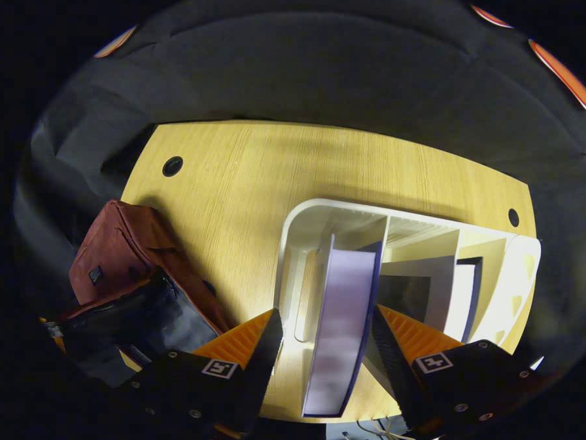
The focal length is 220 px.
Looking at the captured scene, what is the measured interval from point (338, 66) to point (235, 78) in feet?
0.50

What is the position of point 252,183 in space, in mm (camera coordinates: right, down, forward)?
(-77, -78, 383)

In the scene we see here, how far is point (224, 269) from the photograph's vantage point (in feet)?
1.13

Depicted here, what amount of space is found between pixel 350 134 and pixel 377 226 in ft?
0.98

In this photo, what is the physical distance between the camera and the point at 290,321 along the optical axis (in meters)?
0.31

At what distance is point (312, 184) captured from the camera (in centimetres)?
37.4

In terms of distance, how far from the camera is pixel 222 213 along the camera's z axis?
1.219 ft

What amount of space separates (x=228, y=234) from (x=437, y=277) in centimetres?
32.4

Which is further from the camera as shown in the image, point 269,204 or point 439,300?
point 269,204

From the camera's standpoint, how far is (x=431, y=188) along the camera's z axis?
0.35 metres

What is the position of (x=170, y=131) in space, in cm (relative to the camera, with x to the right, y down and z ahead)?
(-33.0, -26.1, 43.7)

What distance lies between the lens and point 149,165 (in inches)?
16.33

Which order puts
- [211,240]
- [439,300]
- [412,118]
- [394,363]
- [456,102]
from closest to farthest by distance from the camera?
[394,363], [439,300], [456,102], [412,118], [211,240]

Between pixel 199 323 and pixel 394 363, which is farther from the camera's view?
pixel 199 323

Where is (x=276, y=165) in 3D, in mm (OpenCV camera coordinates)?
(-33, -116, 388)

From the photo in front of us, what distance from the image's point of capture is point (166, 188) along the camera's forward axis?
39.5cm

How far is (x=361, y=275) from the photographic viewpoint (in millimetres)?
127

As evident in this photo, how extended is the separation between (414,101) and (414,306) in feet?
0.94

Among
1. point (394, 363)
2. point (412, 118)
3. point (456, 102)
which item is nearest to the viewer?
point (394, 363)

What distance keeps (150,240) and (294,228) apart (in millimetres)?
231

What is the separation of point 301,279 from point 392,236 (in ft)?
0.53

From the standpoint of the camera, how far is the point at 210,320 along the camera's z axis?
276mm

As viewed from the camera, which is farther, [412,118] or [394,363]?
[412,118]
